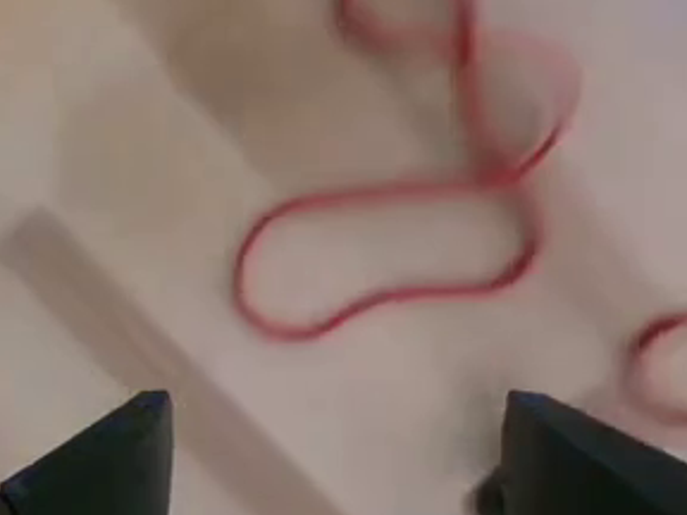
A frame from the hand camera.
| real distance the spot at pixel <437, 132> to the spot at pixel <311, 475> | 10 cm |
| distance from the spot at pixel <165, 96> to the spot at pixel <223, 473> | 10 cm |
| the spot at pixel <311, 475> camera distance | 21 cm |
